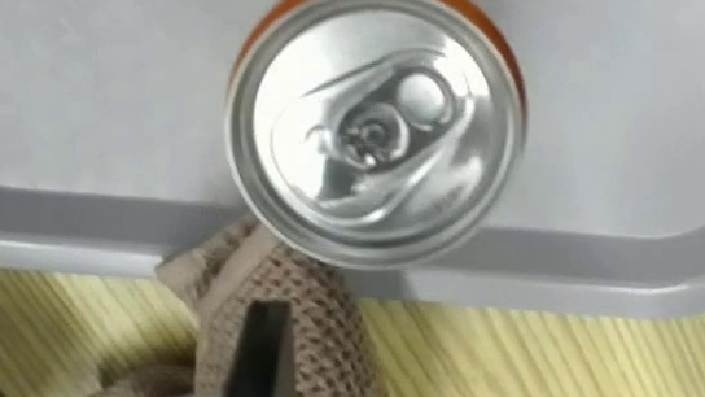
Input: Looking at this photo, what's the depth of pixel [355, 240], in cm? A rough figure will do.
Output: 18 centimetres
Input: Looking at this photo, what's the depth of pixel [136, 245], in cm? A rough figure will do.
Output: 29 centimetres
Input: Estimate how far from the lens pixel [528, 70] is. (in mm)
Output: 270 millimetres
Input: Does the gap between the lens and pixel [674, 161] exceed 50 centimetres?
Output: nope
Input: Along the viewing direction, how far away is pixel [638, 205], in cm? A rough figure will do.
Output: 28 centimetres
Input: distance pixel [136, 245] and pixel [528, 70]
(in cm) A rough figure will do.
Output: 13 centimetres
